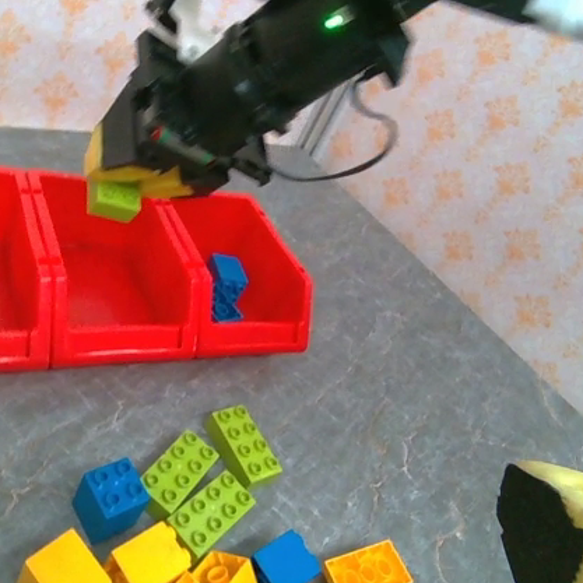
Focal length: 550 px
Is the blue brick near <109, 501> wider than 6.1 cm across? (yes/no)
No
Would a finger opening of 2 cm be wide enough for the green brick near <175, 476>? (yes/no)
No
